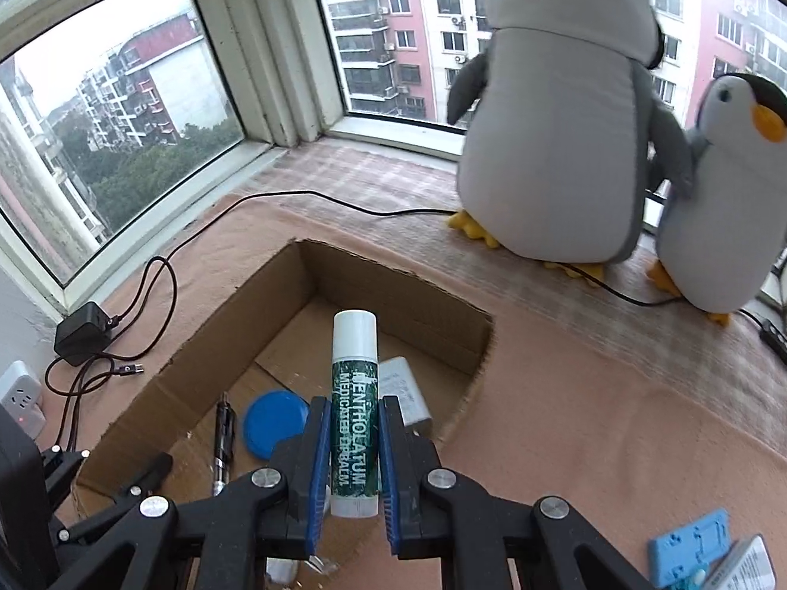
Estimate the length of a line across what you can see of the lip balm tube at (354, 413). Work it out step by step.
Actual size ≈ 1.4 cm
Edges: (332, 413), (377, 414)
Size in pixels = √((377 − 332)² + (414 − 413)²) = 45 px
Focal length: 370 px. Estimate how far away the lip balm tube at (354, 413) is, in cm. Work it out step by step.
Distance from the camera = focal length × actual size ÷ size in pixels = 370 × 1.4 ÷ 45 = 11.5 cm
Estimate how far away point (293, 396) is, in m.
0.244
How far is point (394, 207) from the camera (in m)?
0.380
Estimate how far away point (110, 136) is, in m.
0.358
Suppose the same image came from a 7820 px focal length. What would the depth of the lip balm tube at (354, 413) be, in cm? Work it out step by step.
Distance from the camera = focal length × actual size ÷ size in pixels = 7820 × 1.4 ÷ 45 = 243.3 cm
